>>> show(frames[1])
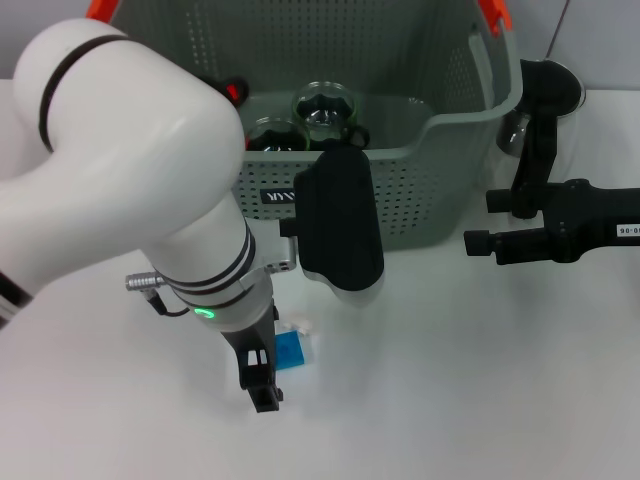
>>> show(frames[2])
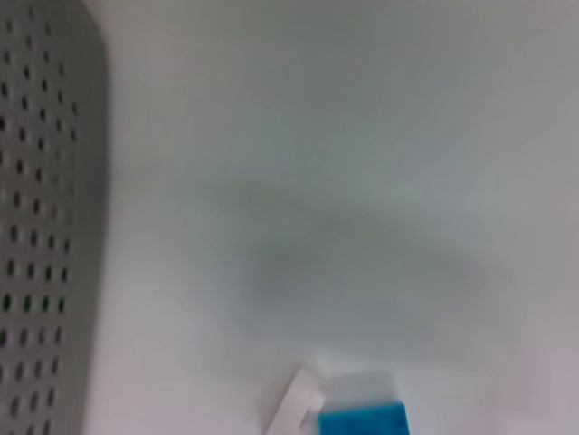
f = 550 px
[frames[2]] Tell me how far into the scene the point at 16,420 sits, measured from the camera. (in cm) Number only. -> 17
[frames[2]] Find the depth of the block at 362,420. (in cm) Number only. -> 20
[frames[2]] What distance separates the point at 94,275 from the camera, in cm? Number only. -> 22
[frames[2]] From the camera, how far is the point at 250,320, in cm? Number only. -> 22
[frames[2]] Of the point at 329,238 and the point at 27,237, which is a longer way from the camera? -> point at 329,238
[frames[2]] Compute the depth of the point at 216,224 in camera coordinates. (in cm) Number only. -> 23
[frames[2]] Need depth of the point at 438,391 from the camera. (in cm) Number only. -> 21
